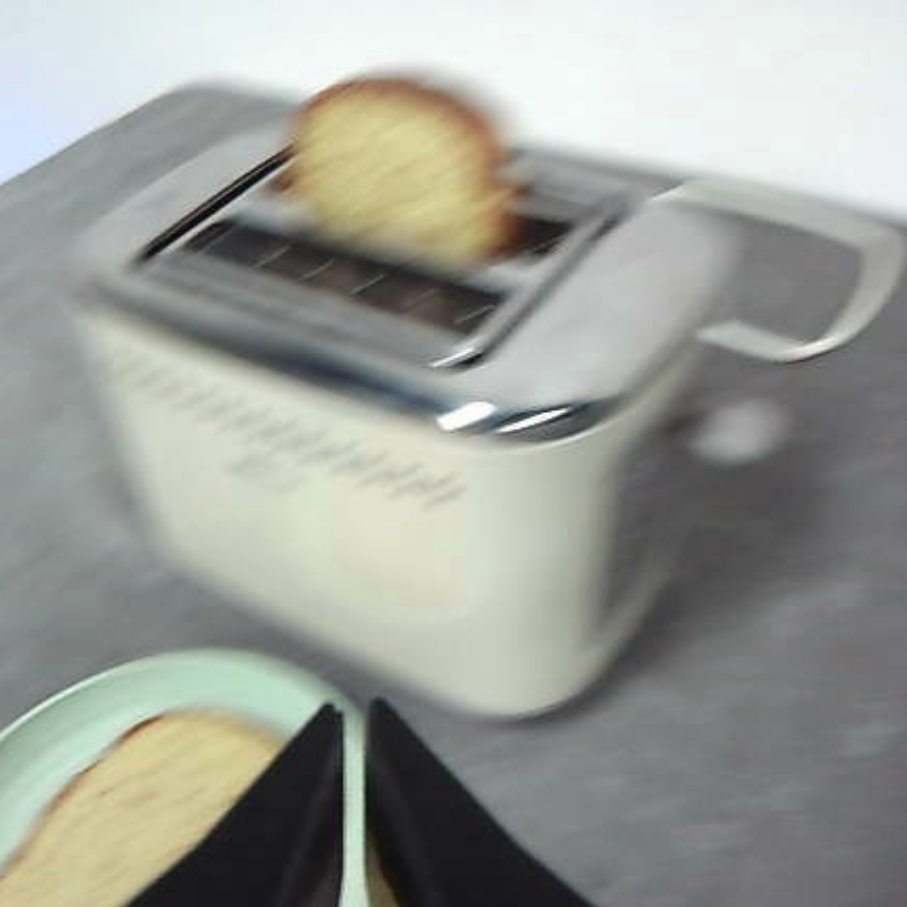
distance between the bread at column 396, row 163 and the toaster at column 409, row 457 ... 12.6 cm.
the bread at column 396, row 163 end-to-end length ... 9.4 cm.
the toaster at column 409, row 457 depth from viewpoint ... 31.4 cm.
